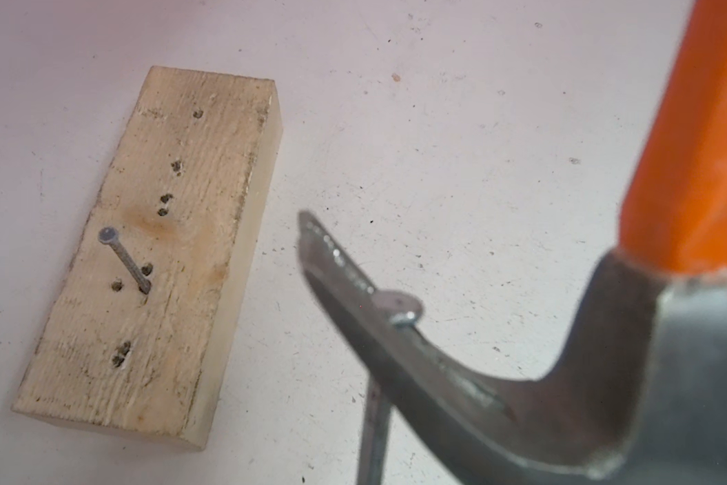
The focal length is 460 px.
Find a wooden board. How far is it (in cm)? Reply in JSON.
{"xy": [130, 356], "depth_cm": 21.4}
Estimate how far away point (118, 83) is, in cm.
33.4
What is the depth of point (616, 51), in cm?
35.0
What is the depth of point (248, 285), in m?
0.271
